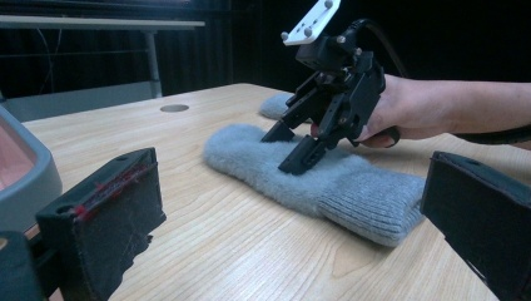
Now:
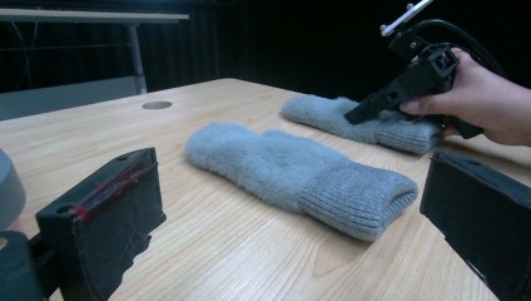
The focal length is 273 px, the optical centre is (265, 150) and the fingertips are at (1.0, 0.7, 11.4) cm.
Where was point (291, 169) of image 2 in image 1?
[309, 173]
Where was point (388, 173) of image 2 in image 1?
[410, 178]
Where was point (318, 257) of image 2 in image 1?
[336, 258]
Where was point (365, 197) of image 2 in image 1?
[386, 202]
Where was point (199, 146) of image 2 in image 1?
[218, 149]
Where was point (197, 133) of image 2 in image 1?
[215, 135]
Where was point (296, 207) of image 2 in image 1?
[315, 211]
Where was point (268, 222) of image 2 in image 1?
[286, 223]
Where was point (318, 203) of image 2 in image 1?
[338, 207]
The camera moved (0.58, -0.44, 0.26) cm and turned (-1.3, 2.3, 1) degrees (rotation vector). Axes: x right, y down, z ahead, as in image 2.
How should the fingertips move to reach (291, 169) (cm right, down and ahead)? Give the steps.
Match in image 1: (309, 173)
Lens distortion: small
With the camera's turn undone = (309, 173) rotated by (1.3, -2.3, -1) degrees = (298, 166)
Disparity in x = 298 - 291 = 7 px, too small to triangulate
Estimated depth ≈ 24.1 cm
Right of the camera = (x - centre x) × depth / focal length = (291 - 265) × 24.1 / 273 = 2.3 cm
Down from the camera = (y - centre y) × depth / focal length = (169 - 150) × 24.1 / 273 = 1.7 cm
From the fingertips = (right, down, depth) - fingertips = (2.3, 1.7, 24.1) - (1.0, 0.7, 11.4) = (1.3, 1.0, 12.7) cm
If I closed now, would that point be between the fingertips? no
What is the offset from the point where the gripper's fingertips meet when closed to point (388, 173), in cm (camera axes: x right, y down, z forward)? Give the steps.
Match in image 1: (410, 178)
Lens distortion: small
With the camera's turn undone = (410, 178) rotated by (1.3, -2.3, -1) degrees = (396, 169)
Disparity in x = 396 - 388 = 8 px, too small to triangulate
Estimated depth ≈ 20.7 cm
Right of the camera = (x - centre x) × depth / focal length = (388 - 265) × 20.7 / 273 = 9.3 cm
Down from the camera = (y - centre y) × depth / focal length = (173 - 150) × 20.7 / 273 = 1.7 cm
From the fingertips = (right, down, depth) - fingertips = (9.3, 1.7, 20.7) - (1.0, 0.7, 11.4) = (8.3, 1.0, 9.3) cm
If I closed now, would that point be between the fingertips? no
